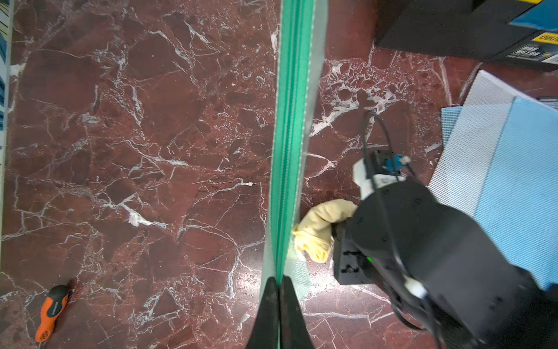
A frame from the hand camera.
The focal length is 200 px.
What depth does the camera see pixel (88, 297) at (centimetres)? Tell me briefly.
Maybe 32.5 centimetres.

What depth does the camera see pixel (132, 206) at (centimetres)? Tell me briefly.
Maybe 33.3 centimetres.

What depth does the camera see pixel (114, 275) at (centimetres)? Tell me briefly.
Maybe 32.7 centimetres.

